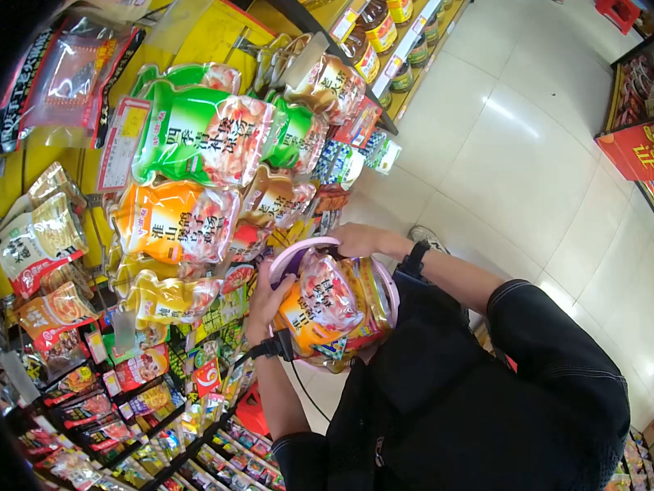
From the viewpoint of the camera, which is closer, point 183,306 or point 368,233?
point 183,306

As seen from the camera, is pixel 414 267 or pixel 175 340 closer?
pixel 414 267

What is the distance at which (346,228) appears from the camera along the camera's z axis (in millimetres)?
487

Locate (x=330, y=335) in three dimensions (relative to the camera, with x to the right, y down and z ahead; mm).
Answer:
(5, 173, 465)

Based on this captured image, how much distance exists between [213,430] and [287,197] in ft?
6.717

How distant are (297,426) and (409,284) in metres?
0.343

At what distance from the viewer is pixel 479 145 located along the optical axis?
105.6 cm

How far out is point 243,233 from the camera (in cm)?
55.4

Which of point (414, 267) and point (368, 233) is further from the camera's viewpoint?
point (368, 233)

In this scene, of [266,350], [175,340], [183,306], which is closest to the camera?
[183,306]

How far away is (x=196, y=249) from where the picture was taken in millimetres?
377

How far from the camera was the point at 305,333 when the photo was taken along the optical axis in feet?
1.580

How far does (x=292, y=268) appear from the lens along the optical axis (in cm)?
58.8

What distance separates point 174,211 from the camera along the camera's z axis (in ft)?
1.059

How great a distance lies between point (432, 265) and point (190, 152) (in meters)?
0.396

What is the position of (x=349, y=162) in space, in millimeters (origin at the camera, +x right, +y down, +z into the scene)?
(66, -257, 754)

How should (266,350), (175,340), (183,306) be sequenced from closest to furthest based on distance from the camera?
(183,306) < (266,350) < (175,340)

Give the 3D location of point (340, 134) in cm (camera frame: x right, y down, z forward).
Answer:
(3.4, -31.9, 67.3)

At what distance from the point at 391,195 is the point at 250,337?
1046 mm

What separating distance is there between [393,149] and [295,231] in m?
0.575

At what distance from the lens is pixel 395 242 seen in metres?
0.415

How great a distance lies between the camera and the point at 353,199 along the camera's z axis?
1325mm

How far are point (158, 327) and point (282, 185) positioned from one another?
0.537m
